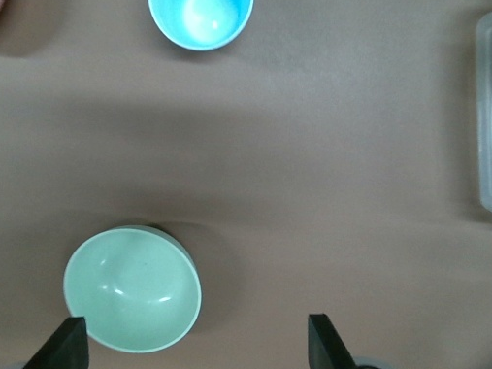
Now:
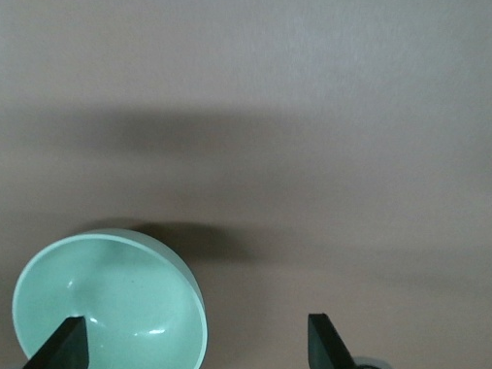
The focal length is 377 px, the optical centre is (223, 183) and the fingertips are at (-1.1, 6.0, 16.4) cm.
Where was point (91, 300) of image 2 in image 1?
[117, 277]
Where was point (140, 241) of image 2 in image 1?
[155, 233]
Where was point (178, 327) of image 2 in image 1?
[177, 298]
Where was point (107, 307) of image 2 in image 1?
[127, 282]
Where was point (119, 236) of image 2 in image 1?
[140, 230]
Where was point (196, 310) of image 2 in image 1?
[192, 284]
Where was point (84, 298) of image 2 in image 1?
[112, 276]
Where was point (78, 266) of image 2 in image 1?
[108, 252]
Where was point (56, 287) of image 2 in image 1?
[93, 267]
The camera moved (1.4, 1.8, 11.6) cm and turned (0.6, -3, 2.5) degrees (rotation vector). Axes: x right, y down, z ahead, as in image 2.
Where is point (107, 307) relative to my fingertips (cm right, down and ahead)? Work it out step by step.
Match in image 1: (127, 282)
Lens distortion: small
Without the rotation = (127, 282) rotated by (-0.6, 3, -2.5) degrees = (152, 289)
Parallax in x = 152 - 107 = 45 px
Pixels from centre = 152 - 223 = -71 px
Depth = (focal length · move right - pixels from centre · move ahead) / parallax = (377 · 1.4 - (-71) · 11.6) / 45 = (527.8 - (-823.6)) / 45 = 1351.4 / 45 = 30.0 cm
Right of the camera = (x - centre x) · depth / focal length = (107 - 223) · 30.0 / 377 = -9.2 cm
Down from the camera = (y - centre y) · depth / focal length = (307 - 183) · 30.0 / 377 = 9.9 cm
From the fingertips = (right, down, depth) - fingertips = (-9.2, 9.9, 30.0) - (-1.1, 6.0, 16.4) = (-8.1, 3.9, 13.6) cm
Is that point where the fingertips would close? no
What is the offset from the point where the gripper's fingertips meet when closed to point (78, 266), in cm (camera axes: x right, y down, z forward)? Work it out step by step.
Match in image 1: (108, 252)
Lens distortion: small
Without the rotation = (108, 252) rotated by (-0.6, 3, -2.5) degrees = (132, 260)
Parallax in x = 132 - 78 = 54 px
Pixels from centre = 132 - 223 = -91 px
Depth = (focal length · move right - pixels from centre · move ahead) / parallax = (377 · 1.4 - (-91) · 11.6) / 54 = (527.8 - (-1055.6)) / 54 = 1583.4 / 54 = 29.3 cm
Right of the camera ≈ -11.4 cm
Down from the camera ≈ 6.6 cm
From the fingertips = (right, down, depth) - fingertips = (-11.4, 6.6, 29.3) - (-1.1, 6.0, 16.4) = (-10.3, 0.6, 12.9) cm
Is that point where the fingertips would close? no
